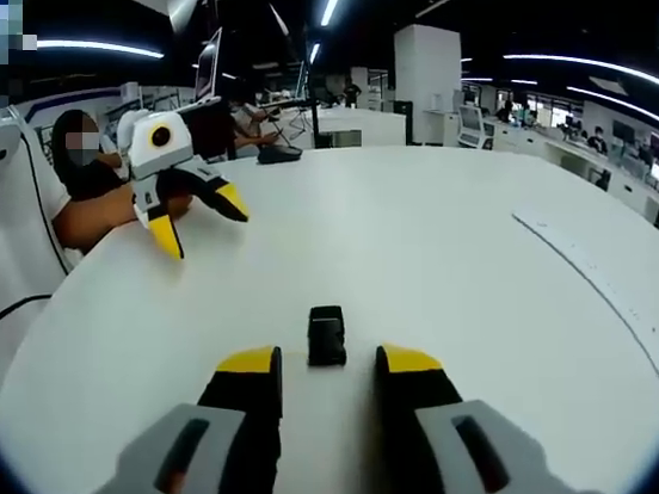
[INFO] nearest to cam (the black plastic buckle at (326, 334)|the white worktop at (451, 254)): the black plastic buckle
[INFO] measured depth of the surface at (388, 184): 40.7 cm
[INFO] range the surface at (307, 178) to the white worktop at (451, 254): 29.4 cm
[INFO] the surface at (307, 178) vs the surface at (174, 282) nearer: the surface at (174, 282)
